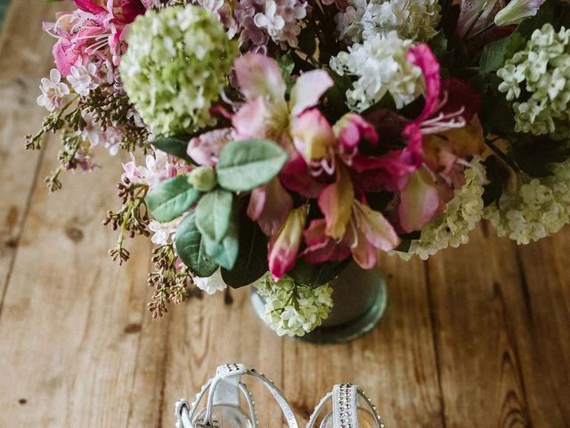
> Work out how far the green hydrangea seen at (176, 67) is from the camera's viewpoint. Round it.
62 centimeters.
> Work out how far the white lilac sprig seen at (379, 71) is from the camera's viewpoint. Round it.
65 centimeters.
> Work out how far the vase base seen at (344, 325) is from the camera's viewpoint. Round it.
94 centimeters.
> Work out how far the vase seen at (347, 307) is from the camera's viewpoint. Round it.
91 centimeters.
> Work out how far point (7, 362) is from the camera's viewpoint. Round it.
93 centimeters.
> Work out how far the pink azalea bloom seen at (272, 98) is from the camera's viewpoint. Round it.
64 centimeters.
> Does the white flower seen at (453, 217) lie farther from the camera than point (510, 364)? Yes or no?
No.
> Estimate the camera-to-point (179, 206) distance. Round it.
65 centimeters.
